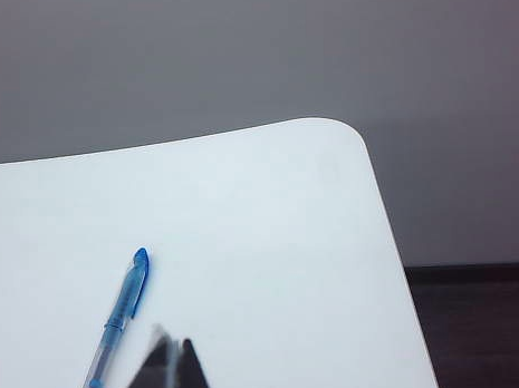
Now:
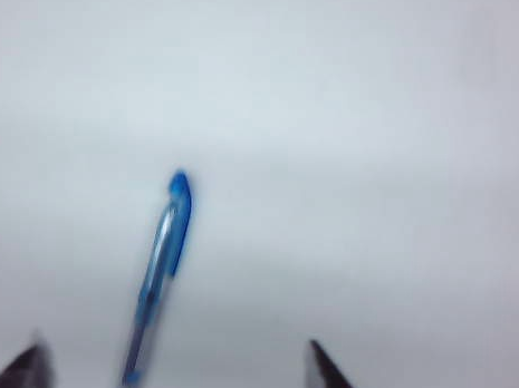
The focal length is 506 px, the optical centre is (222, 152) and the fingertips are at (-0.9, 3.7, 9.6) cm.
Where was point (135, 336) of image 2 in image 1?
[102, 355]
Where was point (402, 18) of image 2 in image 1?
[278, 164]
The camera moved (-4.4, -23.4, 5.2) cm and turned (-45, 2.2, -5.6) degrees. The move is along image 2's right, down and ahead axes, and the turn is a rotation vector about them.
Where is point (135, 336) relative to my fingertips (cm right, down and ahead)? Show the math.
Same point in image 1: (102, 355)
Lens distortion: small
With the camera's turn undone = (102, 355) rotated by (45, -2.2, 5.6) degrees = (79, -79)
Parallax in y = -79 - 336 = -415 px
Pixels from centre = -79 - 152 = -231 px
Depth = (focal length * move down - pixels from centre * move ahead) / parallax = (506 * (-23.4) - (-231) * 5.2) / (-415) = (-11840.4 - (-1201.2)) / (-415) = -10639.2 / (-415) = 25.6 cm
Right of the camera = (x - centre x) * depth / focal length = (135 - 222) * 25.6 / 506 = -4.4 cm
Down from the camera = (y - centre y) * depth / focal length = (336 - 152) * 25.6 / 506 = 9.3 cm
From the fingertips = (right, down, depth) - fingertips = (-4.4, 9.3, 25.6) - (-0.9, 3.7, 9.6) = (-3.5, 5.6, 16.0) cm
Between the fingers? no
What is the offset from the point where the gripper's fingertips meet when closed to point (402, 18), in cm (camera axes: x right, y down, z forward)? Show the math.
Same point in image 1: (278, 164)
Lens distortion: small
With the camera's turn undone = (278, 164) rotated by (45, -2.2, 5.6) degrees = (298, -320)
Parallax in y = -320 - 18 = -338 px
Pixels from centre = -320 - 152 = -472 px
Depth = (focal length * move down - pixels from centre * move ahead) / parallax = (506 * (-23.4) - (-472) * 5.2) / (-338) = (-11840.4 - (-2454.4)) / (-338) = -9386 / (-338) = 27.8 cm
Right of the camera = (x - centre x) * depth / focal length = (402 - 222) * 27.8 / 506 = 9.9 cm
Down from the camera = (y - centre y) * depth / focal length = (18 - 152) * 27.8 / 506 = -7.4 cm
From the fingertips = (right, down, depth) - fingertips = (9.9, -7.4, 27.8) - (-0.9, 3.7, 9.6) = (10.8, -11.1, 18.2) cm
Between the fingers? no
